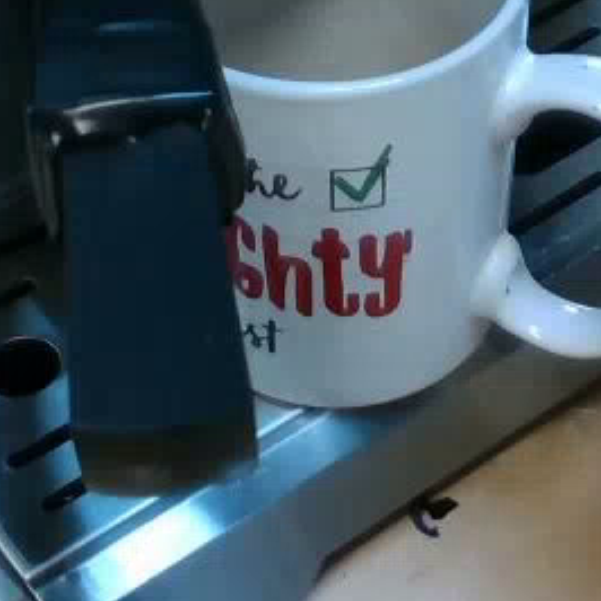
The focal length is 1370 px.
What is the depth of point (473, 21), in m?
0.29
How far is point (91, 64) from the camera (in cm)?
17.7
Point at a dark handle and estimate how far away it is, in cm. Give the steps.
Pixel: (132, 118)
Edge pixels: (37, 177), (239, 151)
Apparent size = sqrt((239 - 37)^2 + (177 - 151)^2) = 204 px
True size: about 2.6 cm
Distance = focal length * true size / apparent size = 1370 * 2.6 / 204 = 17.5 cm
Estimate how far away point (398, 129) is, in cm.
25.6
